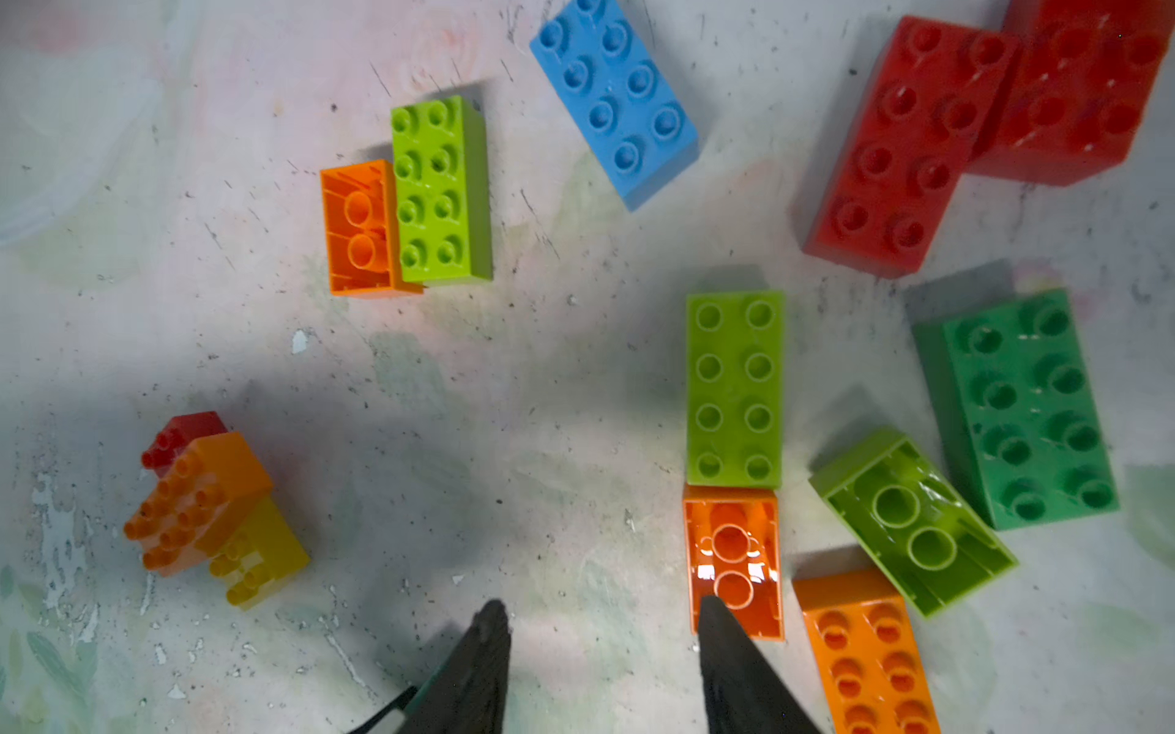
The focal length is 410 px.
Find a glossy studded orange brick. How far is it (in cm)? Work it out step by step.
Position in the image: (854, 607)
Edge pixels: (821, 670), (915, 643)
Apparent size = sqrt((915 - 821)^2 + (670 - 643)^2) = 98 px
Actual size ≈ 3.1 cm
Distance from the camera = focal length * actual size / apparent size = 410 * 3.1 / 98 = 13.0 cm
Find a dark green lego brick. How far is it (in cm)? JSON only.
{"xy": [1001, 358], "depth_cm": 12.3}
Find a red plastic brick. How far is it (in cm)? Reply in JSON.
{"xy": [940, 72], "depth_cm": 12.1}
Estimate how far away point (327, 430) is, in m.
0.219
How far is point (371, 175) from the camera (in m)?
0.172
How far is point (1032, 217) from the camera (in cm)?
13.1
